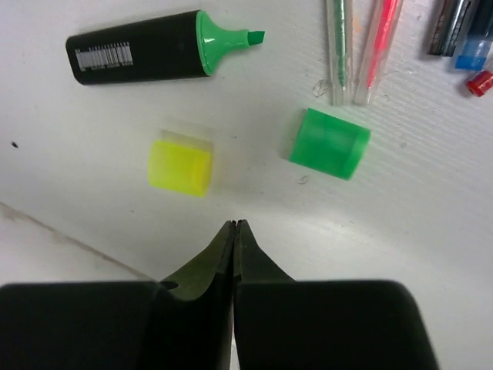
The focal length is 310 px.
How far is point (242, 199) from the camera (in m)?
0.172
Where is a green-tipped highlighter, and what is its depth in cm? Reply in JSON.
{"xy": [183, 45], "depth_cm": 13.2}
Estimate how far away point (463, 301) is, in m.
0.166
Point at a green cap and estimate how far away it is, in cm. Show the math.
Pixel: (331, 144)
Edge pixels: (298, 134), (361, 156)
Apparent size = sqrt((361 - 298)**2 + (156 - 134)**2) = 67 px
Physical size ~ 3.0 cm
Distance = focal length * physical size / apparent size = 310 * 3.0 / 67 = 13.9 cm
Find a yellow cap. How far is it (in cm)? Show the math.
Pixel: (179, 167)
Edge pixels: (148, 161), (210, 174)
Apparent size = sqrt((210 - 148)**2 + (174 - 161)**2) = 63 px
Physical size ~ 3.6 cm
Distance = focal length * physical size / apparent size = 310 * 3.6 / 63 = 17.7 cm
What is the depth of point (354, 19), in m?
0.124
